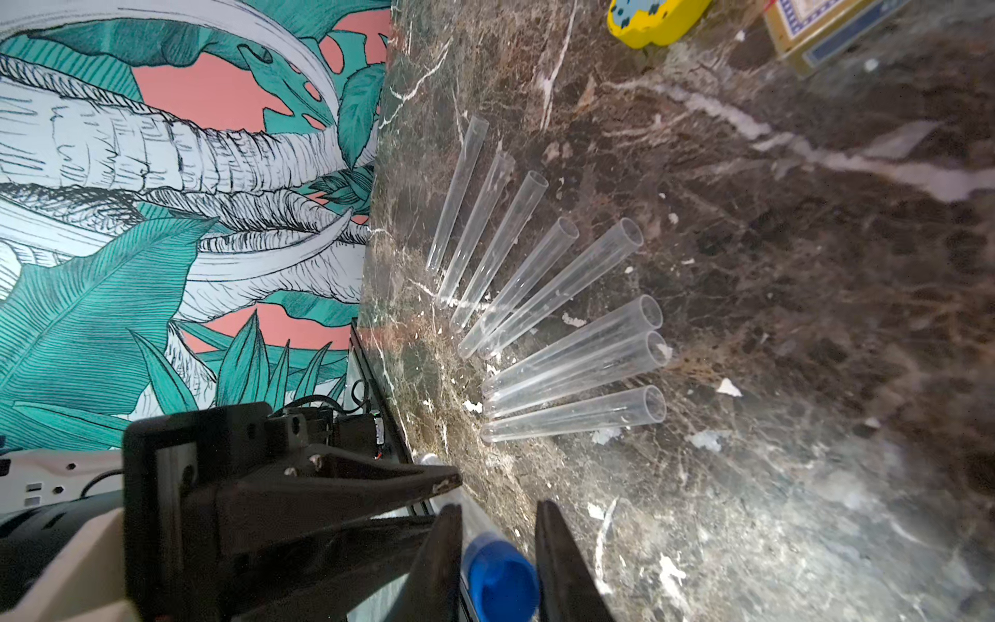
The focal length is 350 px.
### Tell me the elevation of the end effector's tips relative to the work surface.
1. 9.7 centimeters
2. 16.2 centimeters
1. 9.7 centimeters

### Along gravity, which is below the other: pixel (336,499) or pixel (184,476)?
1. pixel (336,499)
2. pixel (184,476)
1. pixel (336,499)

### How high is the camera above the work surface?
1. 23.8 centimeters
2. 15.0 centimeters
2. 15.0 centimeters

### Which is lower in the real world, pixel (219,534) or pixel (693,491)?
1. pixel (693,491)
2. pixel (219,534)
1. pixel (693,491)

